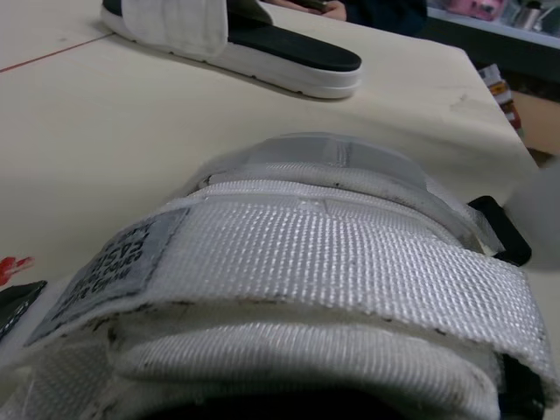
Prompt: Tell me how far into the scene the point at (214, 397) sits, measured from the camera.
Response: 2.0 in.

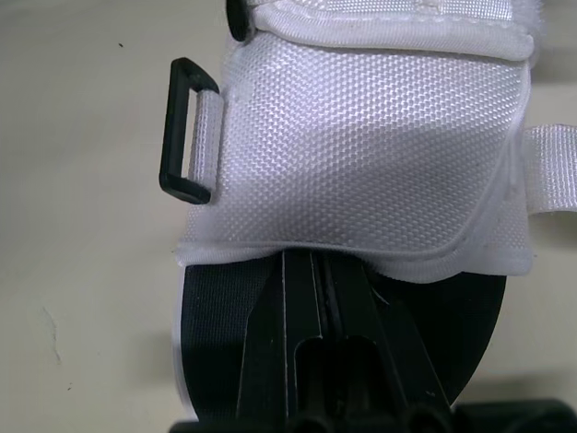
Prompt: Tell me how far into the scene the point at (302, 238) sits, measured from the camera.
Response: 3.2 in.

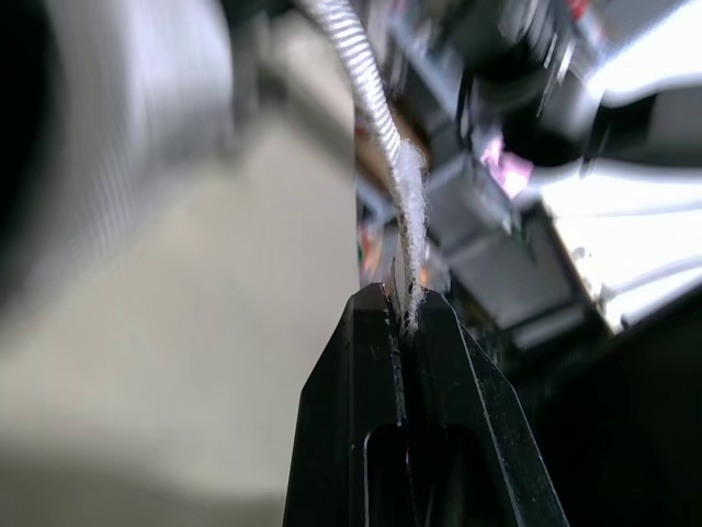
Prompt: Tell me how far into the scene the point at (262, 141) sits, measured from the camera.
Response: 8.0 in.

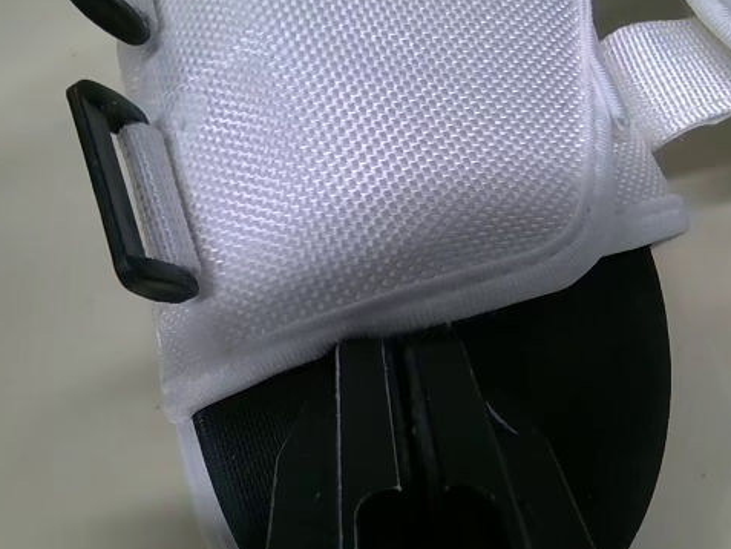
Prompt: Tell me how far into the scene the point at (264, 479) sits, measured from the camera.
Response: 3.5 in.

